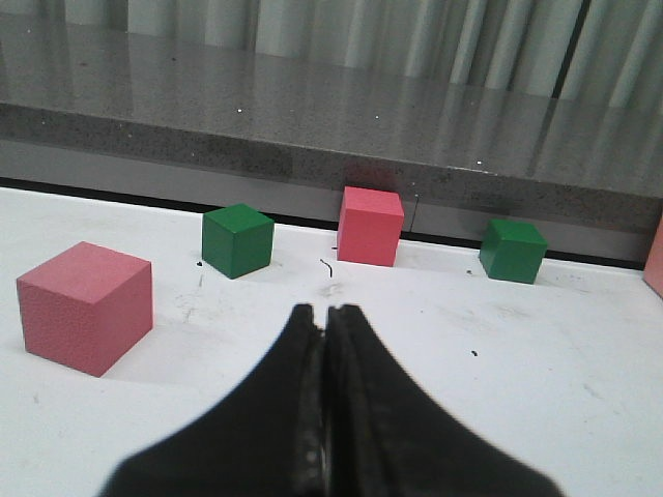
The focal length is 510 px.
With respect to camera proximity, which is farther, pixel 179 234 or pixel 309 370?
pixel 179 234

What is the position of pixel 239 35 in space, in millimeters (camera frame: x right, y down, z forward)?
(-206, -422, 1135)

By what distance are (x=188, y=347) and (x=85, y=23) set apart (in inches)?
39.02

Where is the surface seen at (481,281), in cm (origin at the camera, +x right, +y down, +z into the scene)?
(15.5, 5.8, 52.9)

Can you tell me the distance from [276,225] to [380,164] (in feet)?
0.451

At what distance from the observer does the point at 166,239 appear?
1.692ft

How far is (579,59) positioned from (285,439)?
1.248m

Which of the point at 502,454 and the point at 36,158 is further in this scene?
the point at 36,158

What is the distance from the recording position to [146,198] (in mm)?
584

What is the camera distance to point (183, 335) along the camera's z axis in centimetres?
38.8

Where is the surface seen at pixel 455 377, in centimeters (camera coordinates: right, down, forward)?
(9.4, 11.6, 38.9)

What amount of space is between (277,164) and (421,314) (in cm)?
22.6

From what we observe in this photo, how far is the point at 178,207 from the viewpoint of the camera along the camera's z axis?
58.7 cm

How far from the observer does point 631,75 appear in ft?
3.692

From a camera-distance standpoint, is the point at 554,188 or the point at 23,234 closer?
the point at 23,234

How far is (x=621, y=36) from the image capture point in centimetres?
110.9

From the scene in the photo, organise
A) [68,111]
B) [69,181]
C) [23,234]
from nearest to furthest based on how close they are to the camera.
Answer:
[23,234] → [68,111] → [69,181]

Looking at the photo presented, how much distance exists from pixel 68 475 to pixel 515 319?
373 millimetres

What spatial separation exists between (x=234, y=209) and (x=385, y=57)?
785 millimetres

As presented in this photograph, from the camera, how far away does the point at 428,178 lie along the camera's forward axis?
559mm

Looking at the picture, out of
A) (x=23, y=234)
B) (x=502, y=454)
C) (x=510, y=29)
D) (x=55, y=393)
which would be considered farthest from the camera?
(x=510, y=29)

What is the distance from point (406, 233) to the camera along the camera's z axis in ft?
1.956

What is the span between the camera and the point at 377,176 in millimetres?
560
